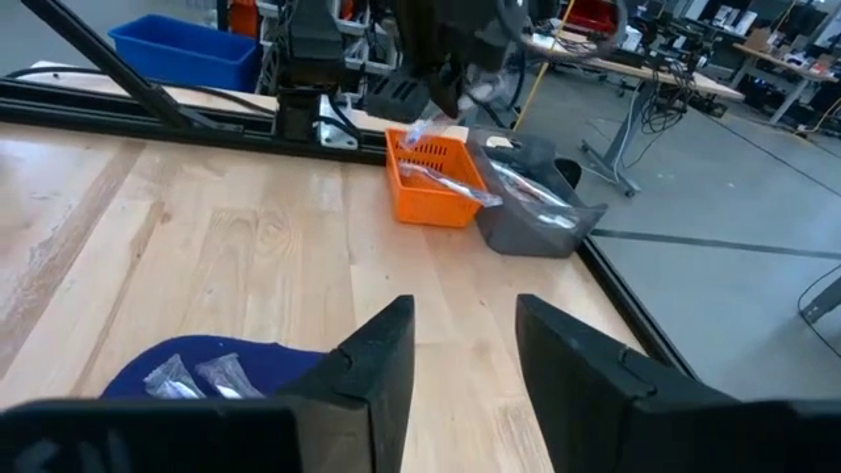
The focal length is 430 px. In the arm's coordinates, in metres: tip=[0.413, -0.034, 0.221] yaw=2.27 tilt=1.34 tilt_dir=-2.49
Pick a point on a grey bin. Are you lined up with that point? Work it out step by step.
Grey bin: at (534, 209)
Going straight down, the gripper lands: below the picture
Gap right in the picture ≈ 0.153 m
Gap up in the picture ≈ 0.350 m
Picture right, in the arm's axes = (cos(yaw), sin(yaw)) = (cos(2.27), sin(2.27)) = (-0.644, 0.765)
Picture up, in the arm's axes = (-sin(yaw), cos(yaw)) = (-0.765, -0.644)
Move = gap right × picture right + gap up × picture up = 0.153 × (-0.644, 0.765) + 0.350 × (-0.765, -0.644) = (-0.366, -0.108) m
New position = tip + move = (0.413, -0.034) + (-0.366, -0.108) = (0.047, -0.142) m
Distance to move = √((-0.366)² + (-0.108)²) = 0.382 m
Lined up (within 0.02 m)? 0.382 ≥ 0.02, so no
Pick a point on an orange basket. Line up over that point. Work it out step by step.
Orange basket: at (427, 178)
Going straight down, the gripper lands: below the picture
Gap right in the picture ≈ 0.030 m
Gap up in the picture ≈ 0.412 m
Picture right, in the arm's axes = (cos(yaw), sin(yaw)) = (cos(2.27), sin(2.27)) = (-0.644, 0.765)
Picture up, in the arm's axes = (-sin(yaw), cos(yaw)) = (-0.765, -0.644)
Move = gap right × picture right + gap up × picture up = 0.030 × (-0.644, 0.765) + 0.412 × (-0.765, -0.644) = (-0.335, -0.242) m
New position = tip + move = (0.413, -0.034) + (-0.335, -0.242) = (0.078, -0.276) m
Distance to move = √((-0.335)² + (-0.242)²) = 0.413 m
Lined up already (within 0.02 m)? 0.413 ≥ 0.02, so no
